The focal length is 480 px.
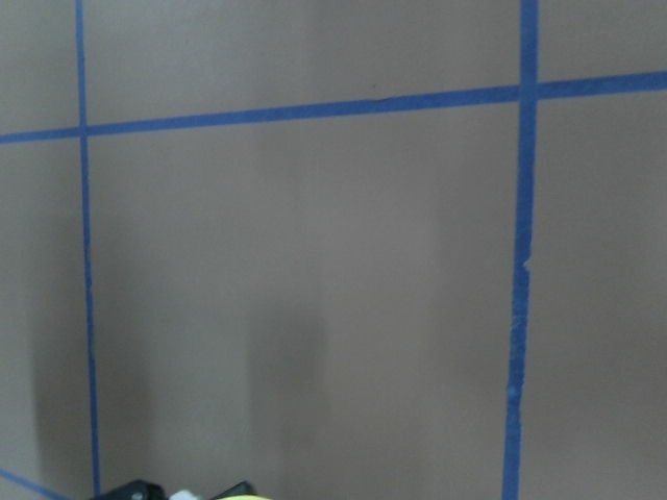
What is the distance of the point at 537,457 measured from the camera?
29.8cm

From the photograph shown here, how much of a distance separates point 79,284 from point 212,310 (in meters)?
0.167

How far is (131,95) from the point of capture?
424 millimetres

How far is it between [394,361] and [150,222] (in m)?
0.247

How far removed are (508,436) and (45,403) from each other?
47.5cm

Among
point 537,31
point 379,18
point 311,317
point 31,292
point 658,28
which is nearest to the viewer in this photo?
point 658,28

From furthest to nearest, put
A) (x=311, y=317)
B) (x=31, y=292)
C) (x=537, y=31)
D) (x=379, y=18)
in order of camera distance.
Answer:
1. (x=31, y=292)
2. (x=311, y=317)
3. (x=379, y=18)
4. (x=537, y=31)

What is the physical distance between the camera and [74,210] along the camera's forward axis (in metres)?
0.471

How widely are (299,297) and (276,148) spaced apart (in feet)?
0.374

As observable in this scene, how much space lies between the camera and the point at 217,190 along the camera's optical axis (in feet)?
1.282

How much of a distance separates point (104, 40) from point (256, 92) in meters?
0.177

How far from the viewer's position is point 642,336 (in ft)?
0.881

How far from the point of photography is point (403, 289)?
1.075 feet

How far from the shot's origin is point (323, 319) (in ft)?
1.170

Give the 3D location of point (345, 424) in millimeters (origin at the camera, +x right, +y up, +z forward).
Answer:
(9, -131, 356)

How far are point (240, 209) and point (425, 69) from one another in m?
0.174

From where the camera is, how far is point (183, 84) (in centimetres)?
39.7

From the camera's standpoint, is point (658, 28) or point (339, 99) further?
point (339, 99)

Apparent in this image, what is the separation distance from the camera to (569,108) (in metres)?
0.275

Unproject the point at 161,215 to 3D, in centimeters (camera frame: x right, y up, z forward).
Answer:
(-15.1, 2.9, 42.0)

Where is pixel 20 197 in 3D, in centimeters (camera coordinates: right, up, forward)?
(-33.2, 5.4, 50.8)

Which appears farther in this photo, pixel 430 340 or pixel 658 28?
pixel 430 340

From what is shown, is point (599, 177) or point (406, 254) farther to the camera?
point (406, 254)
